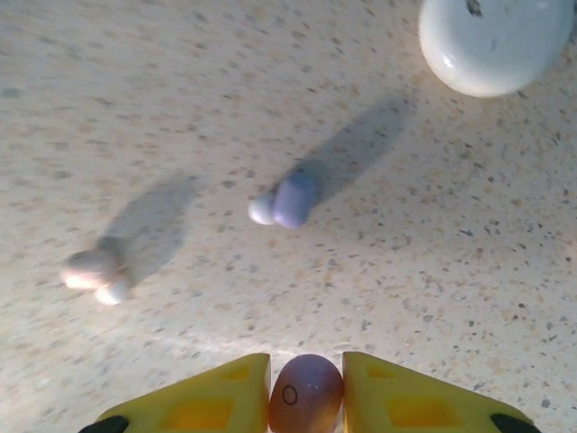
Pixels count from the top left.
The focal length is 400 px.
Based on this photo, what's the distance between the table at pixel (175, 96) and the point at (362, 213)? 8.8 centimeters.
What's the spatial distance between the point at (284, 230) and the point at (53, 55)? 11.7 centimeters.
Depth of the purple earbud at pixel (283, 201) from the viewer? 15.2 centimeters.
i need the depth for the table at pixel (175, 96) 16.3 centimeters.
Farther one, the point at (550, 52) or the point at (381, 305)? The point at (381, 305).
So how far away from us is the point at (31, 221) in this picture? 17.4 centimeters.
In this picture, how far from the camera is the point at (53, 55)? 16.5 centimeters.
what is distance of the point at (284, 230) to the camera 16.4 centimeters.
